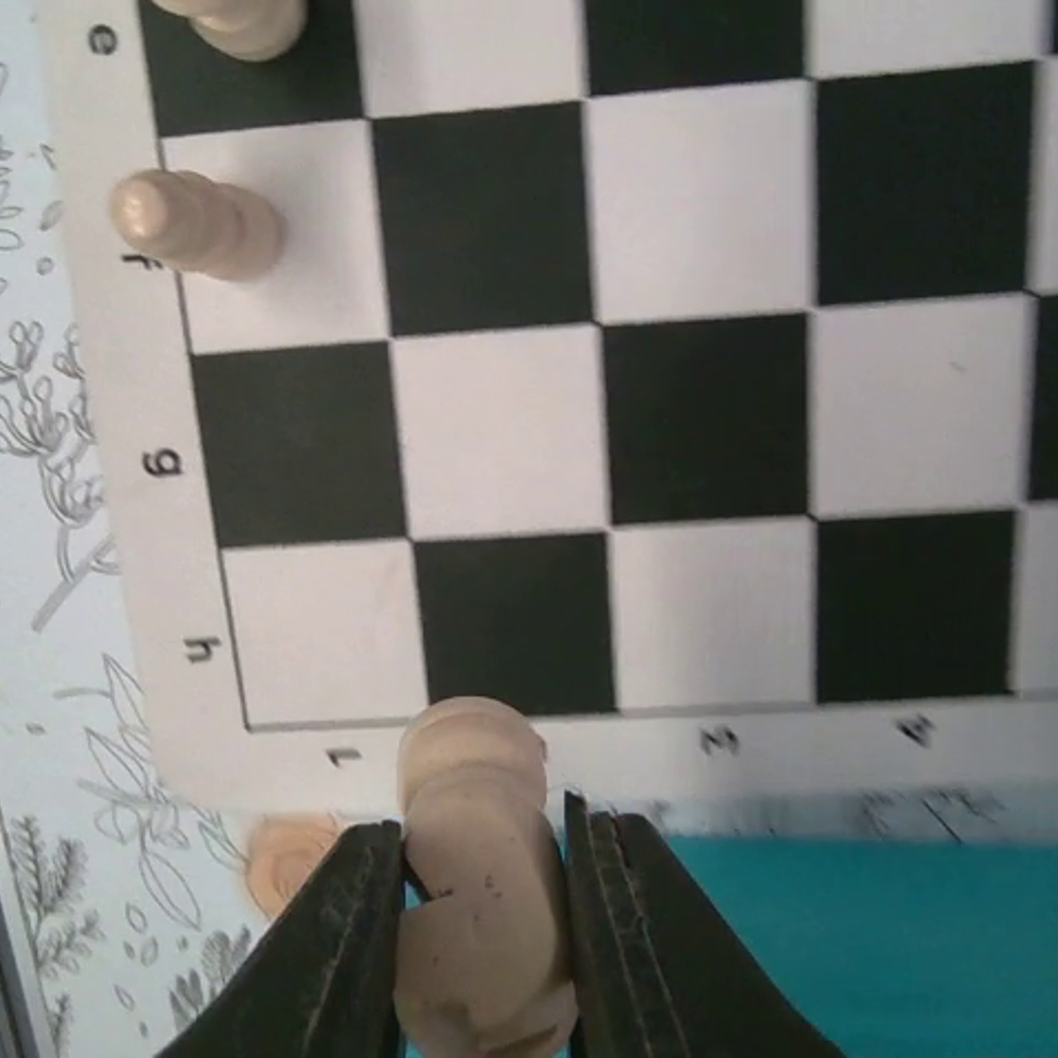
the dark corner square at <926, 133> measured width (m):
0.034
